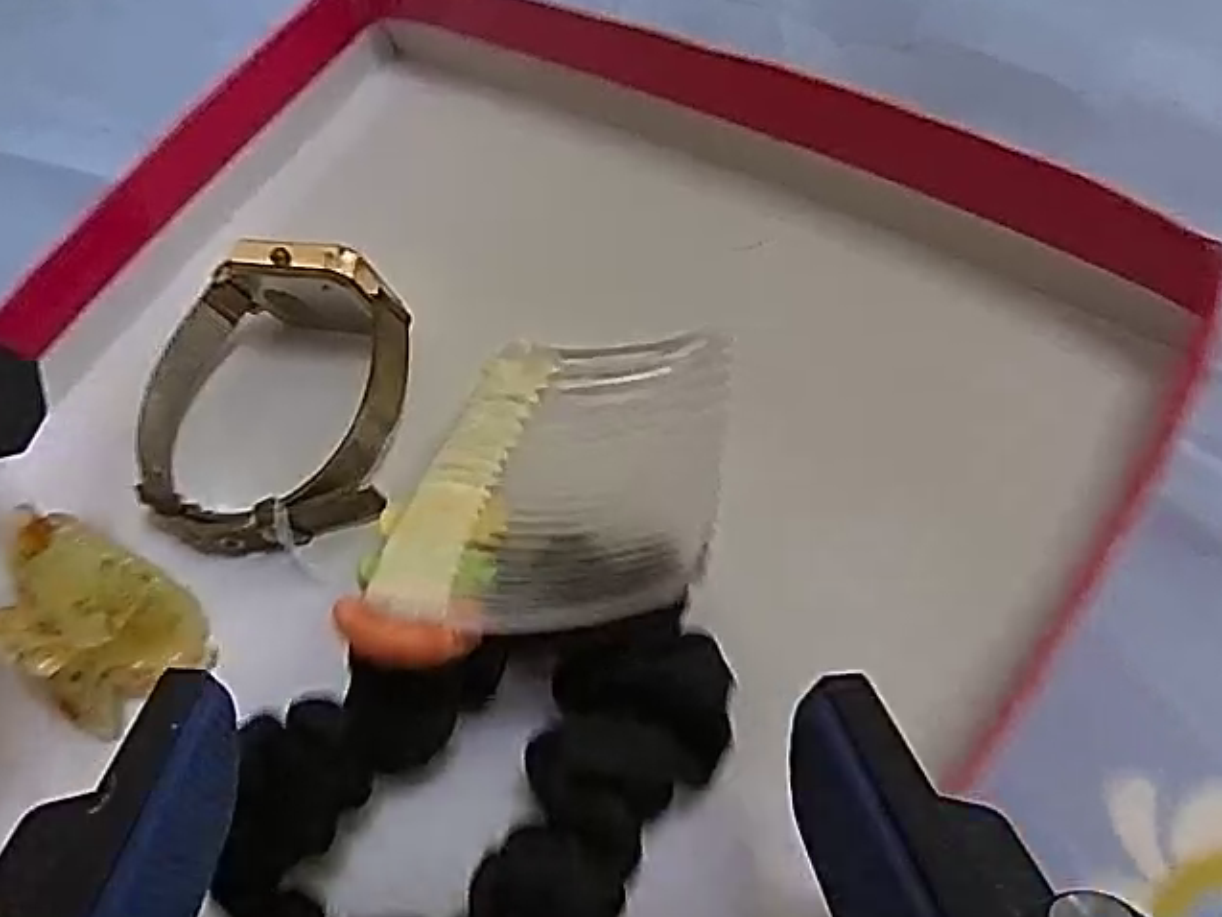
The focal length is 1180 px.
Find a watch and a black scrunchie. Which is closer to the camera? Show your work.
Watch: at (323, 288), depth: about 22.8 cm
Black scrunchie: at (643, 695), depth: about 15.8 cm
Depths: 15.8 < 22.8
Closer to the camera: black scrunchie
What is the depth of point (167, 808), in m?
0.095
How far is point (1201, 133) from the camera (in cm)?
18.7
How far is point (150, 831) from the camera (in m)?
0.091
